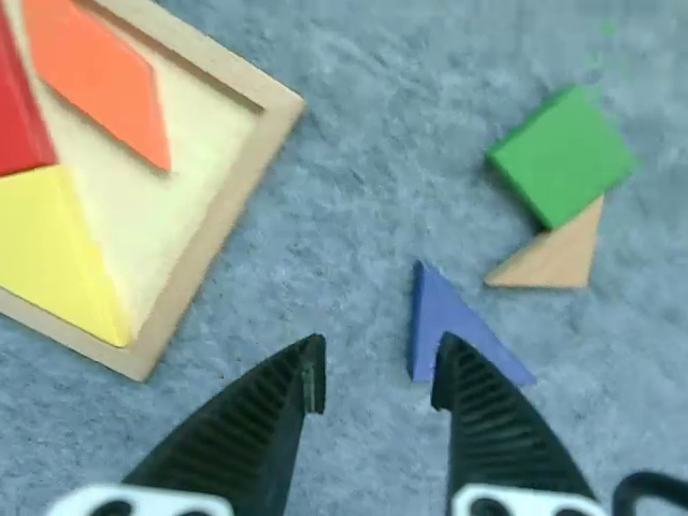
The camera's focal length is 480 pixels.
If I'm looking through this camera, how far away is the spot at pixel column 17, row 105? Answer in a sentence.
I'd say 155 mm.
Does the spot at pixel column 253, row 127 sit beyond the 300 mm mark from the camera? (Y/N)
N
Check which of the spot at pixel column 147, row 406 and the spot at pixel column 582, row 44 is farther from the camera. Answer in a sentence.
The farther one is the spot at pixel column 147, row 406.
Between the spot at pixel column 582, row 44 and the spot at pixel column 147, row 406, how far is it? Tell me briefly.
Looks like 207 mm.
